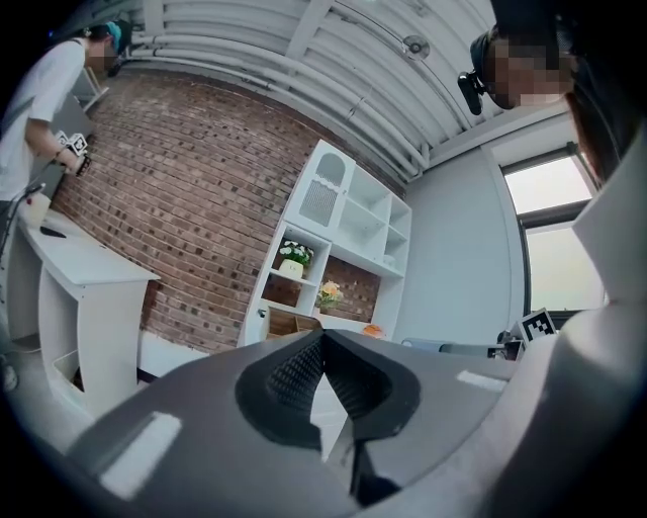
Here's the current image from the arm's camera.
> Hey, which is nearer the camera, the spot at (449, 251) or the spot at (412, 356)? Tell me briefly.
The nearer one is the spot at (412, 356).
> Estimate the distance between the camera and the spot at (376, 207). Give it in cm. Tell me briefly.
Depth: 128.1 cm.
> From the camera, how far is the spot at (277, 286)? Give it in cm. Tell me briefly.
Its depth is about 99.7 cm.
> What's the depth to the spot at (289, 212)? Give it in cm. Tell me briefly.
About 75.2 cm.
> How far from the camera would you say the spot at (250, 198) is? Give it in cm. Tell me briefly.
About 96.8 cm.
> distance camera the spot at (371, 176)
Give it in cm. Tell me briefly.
Roughly 108.7 cm from the viewpoint.
